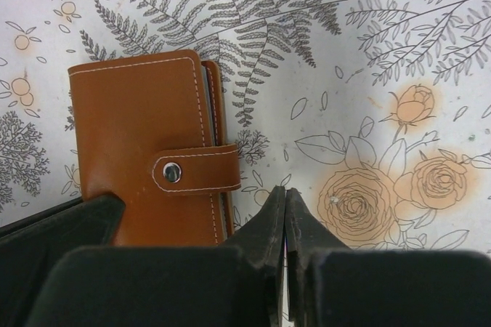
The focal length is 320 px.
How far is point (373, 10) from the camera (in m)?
0.15
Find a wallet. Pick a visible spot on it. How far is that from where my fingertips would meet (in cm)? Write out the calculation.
Where the fingertips would meet: at (286, 195), depth ≈ 14.9 cm
Wallet: at (157, 158), depth ≈ 14.5 cm
Forward = object depth - fingertip depth = 14.5 - 14.9 = -0.4 cm
Right of the fingertips ≈ -6.0 cm
Down from the fingertips ≈ -1.7 cm
Total distance = sqrt(forward^2 + right^2 + down^2) = sqrt((-0.4)^2 + (-6.0)^2 + (-1.7)^2) = 6.2 cm
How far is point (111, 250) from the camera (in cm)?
3.4
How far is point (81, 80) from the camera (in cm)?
14.9
